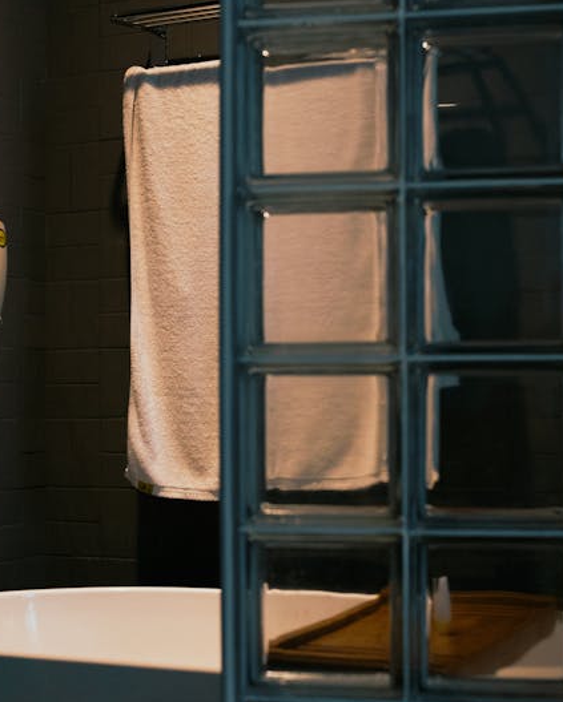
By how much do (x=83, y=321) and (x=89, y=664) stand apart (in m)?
1.61

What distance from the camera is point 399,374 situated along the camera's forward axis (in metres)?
1.62

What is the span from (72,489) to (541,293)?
2.66m

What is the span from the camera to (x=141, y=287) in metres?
3.82

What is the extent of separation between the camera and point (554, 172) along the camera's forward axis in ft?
5.26

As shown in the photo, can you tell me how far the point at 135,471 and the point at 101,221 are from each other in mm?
710

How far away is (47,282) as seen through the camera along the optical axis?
414 cm

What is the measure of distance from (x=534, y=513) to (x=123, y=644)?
208cm

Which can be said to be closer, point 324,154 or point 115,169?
point 324,154

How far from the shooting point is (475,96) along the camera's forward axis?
5.34 feet

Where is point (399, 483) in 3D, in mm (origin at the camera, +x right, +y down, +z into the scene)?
(124, 139, 1624)

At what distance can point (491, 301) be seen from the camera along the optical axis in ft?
5.29

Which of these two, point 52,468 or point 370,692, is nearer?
point 370,692

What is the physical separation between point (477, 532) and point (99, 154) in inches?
105

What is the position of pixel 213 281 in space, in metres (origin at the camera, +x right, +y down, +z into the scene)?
(-0.17, -0.17, 3.76)

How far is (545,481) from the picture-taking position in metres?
1.60

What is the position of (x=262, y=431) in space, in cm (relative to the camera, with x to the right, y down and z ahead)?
(-2, 9, 167)

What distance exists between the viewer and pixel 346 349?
5.41 feet

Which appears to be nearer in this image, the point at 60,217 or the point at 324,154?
the point at 324,154

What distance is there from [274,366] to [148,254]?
2205 millimetres

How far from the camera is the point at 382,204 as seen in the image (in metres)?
1.64
